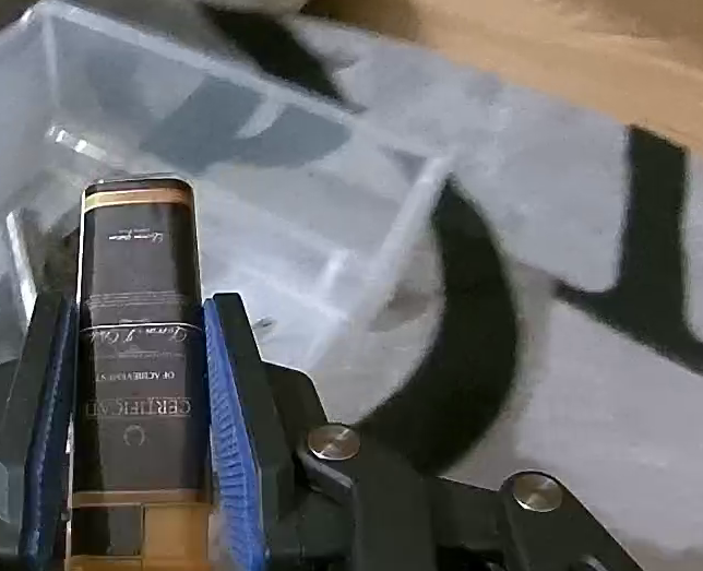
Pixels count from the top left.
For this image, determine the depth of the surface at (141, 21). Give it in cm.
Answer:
Seen from the camera, the surface at (141, 21) lies at a depth of 33.4 cm.
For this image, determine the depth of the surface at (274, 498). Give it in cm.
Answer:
Seen from the camera, the surface at (274, 498) lies at a depth of 7.8 cm.
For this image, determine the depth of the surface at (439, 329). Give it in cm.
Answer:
Seen from the camera, the surface at (439, 329) lies at a depth of 26.3 cm.
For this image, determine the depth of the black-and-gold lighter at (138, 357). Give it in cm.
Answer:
Seen from the camera, the black-and-gold lighter at (138, 357) lies at a depth of 11.1 cm.
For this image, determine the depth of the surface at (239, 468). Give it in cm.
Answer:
Seen from the camera, the surface at (239, 468) lies at a depth of 8.6 cm.
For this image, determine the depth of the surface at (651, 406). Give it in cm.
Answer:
Seen from the camera, the surface at (651, 406) lies at a depth of 26.1 cm.
